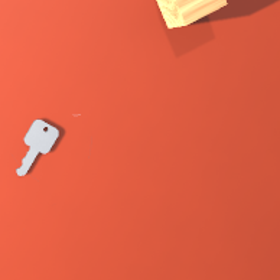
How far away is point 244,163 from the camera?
445 millimetres

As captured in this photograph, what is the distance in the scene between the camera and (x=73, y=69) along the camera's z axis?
1.261 feet

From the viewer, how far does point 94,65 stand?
390 millimetres

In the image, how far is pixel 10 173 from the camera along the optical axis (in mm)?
381

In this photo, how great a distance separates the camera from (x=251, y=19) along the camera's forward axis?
0.426 m
